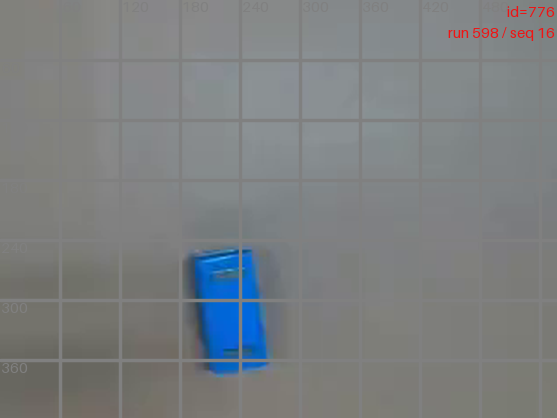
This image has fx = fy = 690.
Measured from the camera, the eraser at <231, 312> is 24.2 in away.
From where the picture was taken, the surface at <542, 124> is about 27.0 in away.
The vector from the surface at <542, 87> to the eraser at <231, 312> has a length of 14.3 in.
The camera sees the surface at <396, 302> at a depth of 26.5 in.
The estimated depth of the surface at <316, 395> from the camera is 26.2 in.
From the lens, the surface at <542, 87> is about 26.9 in away.
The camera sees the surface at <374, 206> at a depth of 26.2 in.
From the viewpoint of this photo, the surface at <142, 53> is 24.5 in away.
